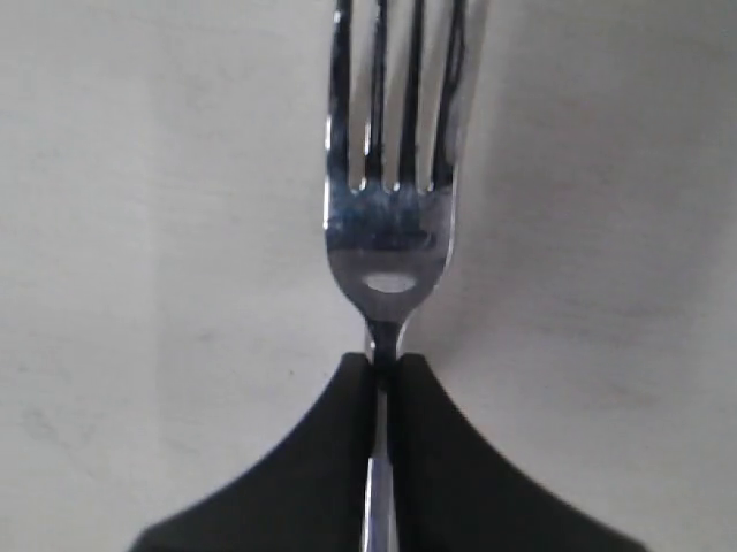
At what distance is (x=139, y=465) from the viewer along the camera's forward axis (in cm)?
16.0

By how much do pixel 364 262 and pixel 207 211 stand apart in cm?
4.3

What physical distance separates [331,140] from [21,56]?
73 millimetres

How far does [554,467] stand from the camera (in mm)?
136

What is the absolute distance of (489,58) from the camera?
4.30 inches

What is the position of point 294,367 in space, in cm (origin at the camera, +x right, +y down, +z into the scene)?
(-1.8, 2.8, 14.1)

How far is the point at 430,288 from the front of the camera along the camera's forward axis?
11.3 cm

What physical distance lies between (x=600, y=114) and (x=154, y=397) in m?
0.127

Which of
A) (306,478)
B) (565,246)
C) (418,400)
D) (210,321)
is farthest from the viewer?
(210,321)

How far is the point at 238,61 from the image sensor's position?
11.8 cm

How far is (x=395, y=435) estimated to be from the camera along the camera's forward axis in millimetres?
91

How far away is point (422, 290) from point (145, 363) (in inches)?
3.15

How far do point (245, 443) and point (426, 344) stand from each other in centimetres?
5.8

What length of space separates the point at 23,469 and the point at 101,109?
11.3 centimetres

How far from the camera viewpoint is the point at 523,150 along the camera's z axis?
0.373ft

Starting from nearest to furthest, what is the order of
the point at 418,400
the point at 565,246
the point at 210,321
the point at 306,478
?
the point at 306,478 < the point at 418,400 < the point at 565,246 < the point at 210,321

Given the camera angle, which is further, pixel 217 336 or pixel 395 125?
pixel 217 336

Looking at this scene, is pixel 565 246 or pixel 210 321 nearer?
pixel 565 246

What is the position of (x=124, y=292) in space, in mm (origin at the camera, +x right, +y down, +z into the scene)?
(-60, 9, 142)

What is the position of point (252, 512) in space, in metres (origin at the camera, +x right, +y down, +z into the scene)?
(-0.012, 0.027, 0.061)

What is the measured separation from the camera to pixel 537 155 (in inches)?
4.48

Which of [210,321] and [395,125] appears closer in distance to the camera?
[395,125]

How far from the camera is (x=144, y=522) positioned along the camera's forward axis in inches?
6.59
